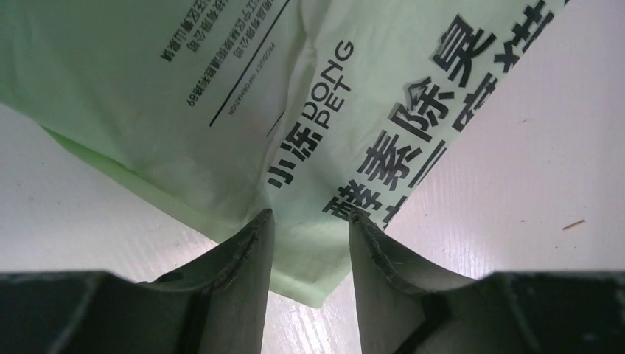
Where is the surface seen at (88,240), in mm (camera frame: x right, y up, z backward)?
(-101, -28, -139)

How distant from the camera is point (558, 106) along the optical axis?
0.16 metres

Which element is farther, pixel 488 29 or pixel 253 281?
pixel 488 29

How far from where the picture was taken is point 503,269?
19.6cm

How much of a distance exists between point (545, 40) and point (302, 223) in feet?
0.48

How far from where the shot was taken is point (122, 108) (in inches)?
4.46

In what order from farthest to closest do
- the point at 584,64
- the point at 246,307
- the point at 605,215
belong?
the point at 605,215
the point at 584,64
the point at 246,307

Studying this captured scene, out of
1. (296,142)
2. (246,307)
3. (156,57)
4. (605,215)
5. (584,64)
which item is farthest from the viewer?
(605,215)

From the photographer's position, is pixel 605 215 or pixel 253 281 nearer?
pixel 253 281

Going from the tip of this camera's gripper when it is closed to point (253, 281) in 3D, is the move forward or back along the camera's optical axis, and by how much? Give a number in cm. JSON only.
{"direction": "back", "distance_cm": 5.5}

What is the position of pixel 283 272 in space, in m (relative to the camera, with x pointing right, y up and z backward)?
(-0.015, -0.047, -0.159)

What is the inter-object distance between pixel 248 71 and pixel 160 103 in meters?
0.03

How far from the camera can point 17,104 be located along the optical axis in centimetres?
10.7

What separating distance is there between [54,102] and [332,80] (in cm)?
10.0

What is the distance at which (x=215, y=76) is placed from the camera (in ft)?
0.39

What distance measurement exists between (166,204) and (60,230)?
4.9 centimetres

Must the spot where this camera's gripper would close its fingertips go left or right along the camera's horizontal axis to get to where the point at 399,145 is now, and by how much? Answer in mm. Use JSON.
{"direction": "right", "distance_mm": 40}

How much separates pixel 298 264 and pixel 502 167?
0.12 metres

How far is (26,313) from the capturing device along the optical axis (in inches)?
1.24

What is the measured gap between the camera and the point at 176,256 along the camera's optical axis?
0.15 m

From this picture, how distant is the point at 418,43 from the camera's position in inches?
5.03

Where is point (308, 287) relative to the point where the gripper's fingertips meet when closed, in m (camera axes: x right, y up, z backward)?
(-0.001, -0.040, -0.018)

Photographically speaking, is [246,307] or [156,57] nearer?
[246,307]

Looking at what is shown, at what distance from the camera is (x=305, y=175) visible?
0.455ft

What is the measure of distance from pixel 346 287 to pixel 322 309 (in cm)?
1.9

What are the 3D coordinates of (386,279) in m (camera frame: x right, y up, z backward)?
(0.016, -0.022, -0.069)

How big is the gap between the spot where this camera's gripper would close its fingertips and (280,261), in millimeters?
28
